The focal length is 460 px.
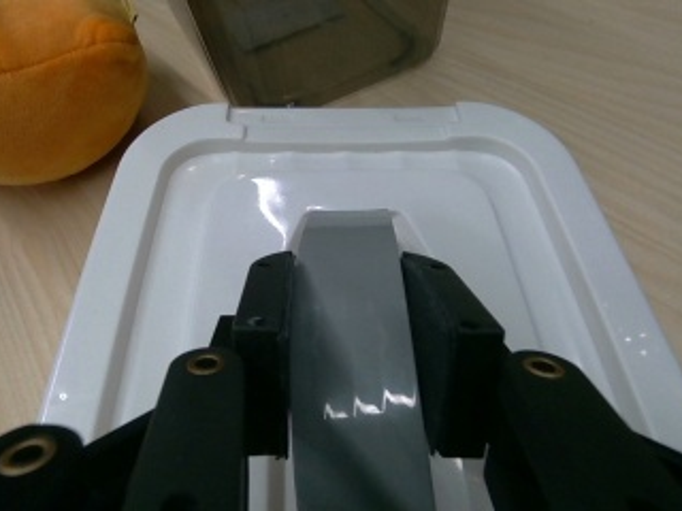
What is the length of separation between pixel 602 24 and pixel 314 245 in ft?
0.866

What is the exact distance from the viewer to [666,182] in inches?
8.19

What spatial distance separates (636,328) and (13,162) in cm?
24.1

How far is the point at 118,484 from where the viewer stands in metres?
0.062

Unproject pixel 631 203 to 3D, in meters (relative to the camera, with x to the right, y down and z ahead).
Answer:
(0.120, -0.022, 0.203)

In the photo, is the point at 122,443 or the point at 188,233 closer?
the point at 122,443

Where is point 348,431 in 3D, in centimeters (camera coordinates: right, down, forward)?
(0.1, 2.9, 7.6)

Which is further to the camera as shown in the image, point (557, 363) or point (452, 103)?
point (452, 103)

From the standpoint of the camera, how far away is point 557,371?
0.233 feet

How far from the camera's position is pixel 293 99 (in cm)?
24.0

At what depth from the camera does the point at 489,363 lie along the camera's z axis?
73 millimetres

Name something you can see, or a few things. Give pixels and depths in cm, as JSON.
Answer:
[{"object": "strip", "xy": [356, 343], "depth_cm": 8.4}]

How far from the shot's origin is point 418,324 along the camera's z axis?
0.086 meters

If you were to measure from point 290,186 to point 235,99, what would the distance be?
0.086m

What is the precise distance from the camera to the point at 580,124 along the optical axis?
0.761 ft

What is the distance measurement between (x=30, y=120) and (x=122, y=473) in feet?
0.582

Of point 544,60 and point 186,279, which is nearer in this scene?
point 186,279

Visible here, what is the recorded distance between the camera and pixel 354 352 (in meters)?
0.083
